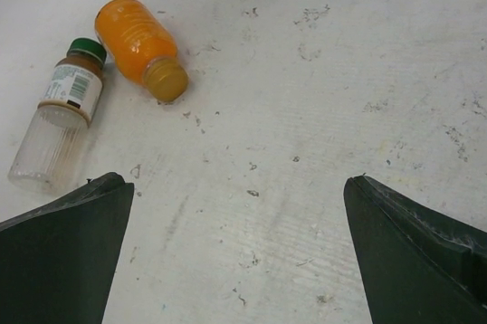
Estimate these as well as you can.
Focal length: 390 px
Query: In the photo, does the bottle at (138, 42) appear to the left of the hand?
Result: yes
Query: Along the approach vector, what's the offset from the TCP to the bottle at (138, 42)? Round it. Tell me briefly.
Result: About 23 centimetres.
